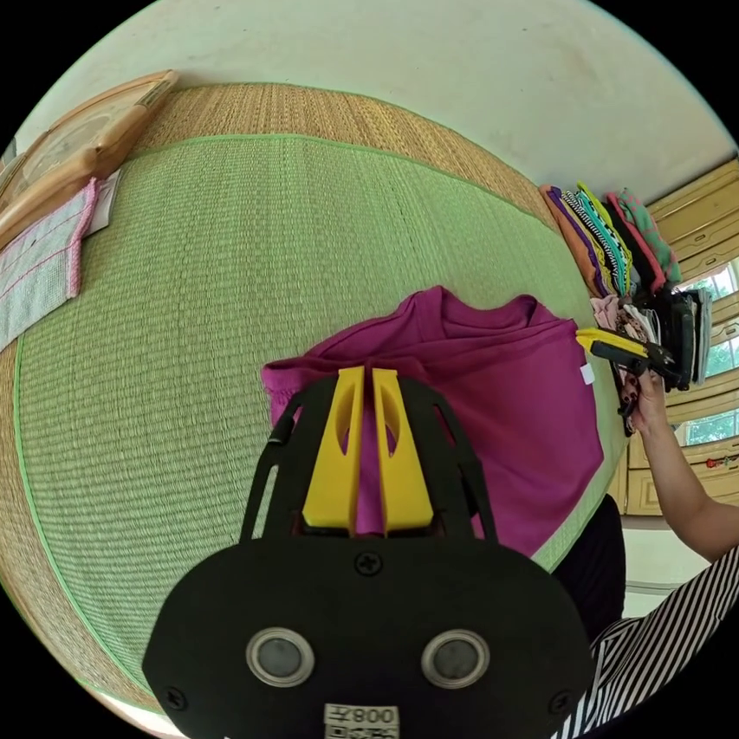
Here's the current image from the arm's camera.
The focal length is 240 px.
1. distance from camera to point (340, 234)?
(A) 22 cm
(B) 34 cm
A
2. distance from camera to point (244, 390)?
(A) 16 cm
(B) 8 cm
A
3. distance from camera to point (270, 282)?
(A) 18 cm
(B) 30 cm
A
4. distance from camera to point (443, 171)?
(A) 70 cm
(B) 23 cm
(C) 33 cm
(D) 48 cm
C
5. distance from camera to point (327, 349)?
(A) 18 cm
(B) 13 cm
(C) 26 cm
(D) 36 cm
A
